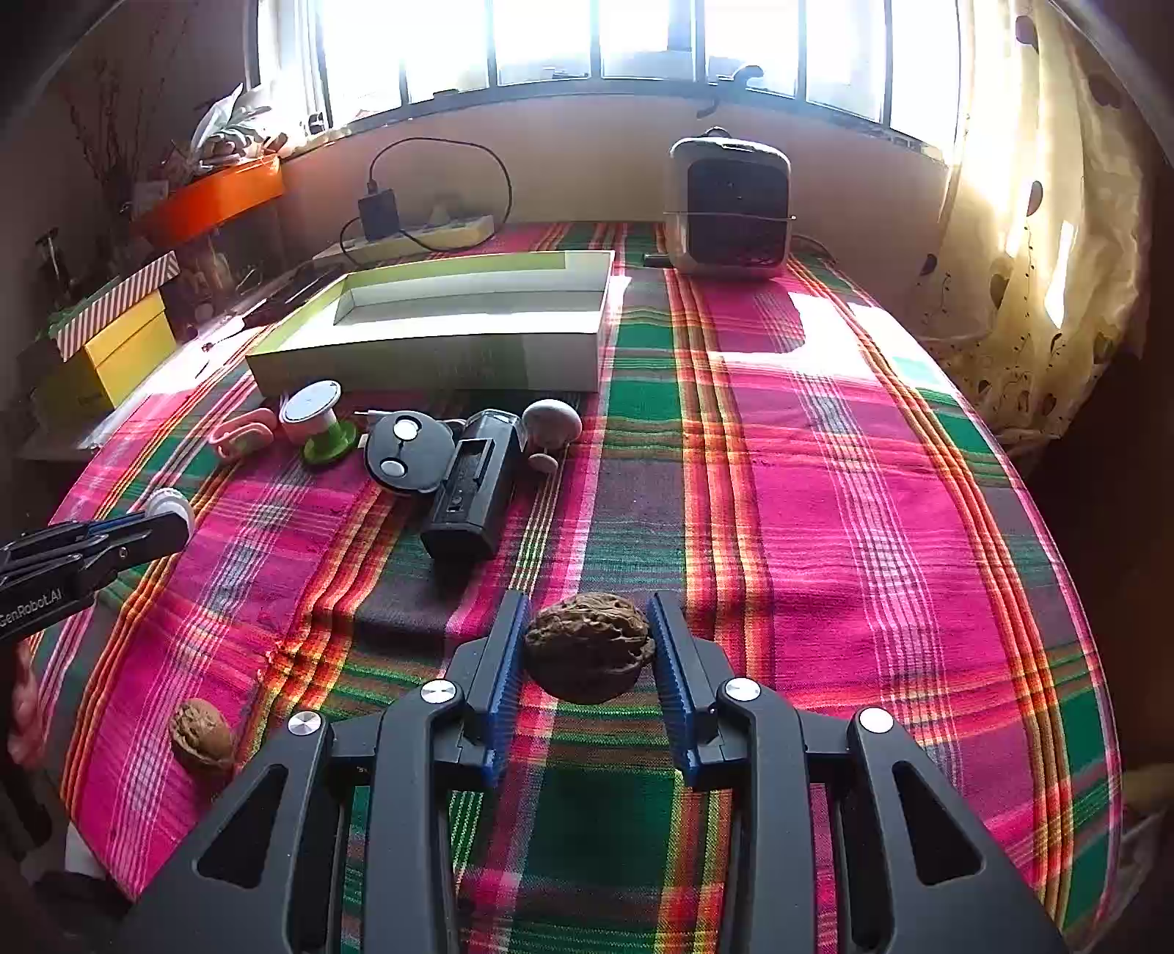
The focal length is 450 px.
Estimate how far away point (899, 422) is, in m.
0.216
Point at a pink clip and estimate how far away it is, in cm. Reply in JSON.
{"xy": [250, 432], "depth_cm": 20.8}
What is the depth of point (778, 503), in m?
0.177
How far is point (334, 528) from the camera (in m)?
0.177
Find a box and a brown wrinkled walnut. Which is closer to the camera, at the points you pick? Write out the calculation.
Box: pixel (503, 346), depth ≈ 22.2 cm
Brown wrinkled walnut: pixel (588, 647), depth ≈ 9.6 cm
Comparison: 9.6 < 22.2
Answer: brown wrinkled walnut
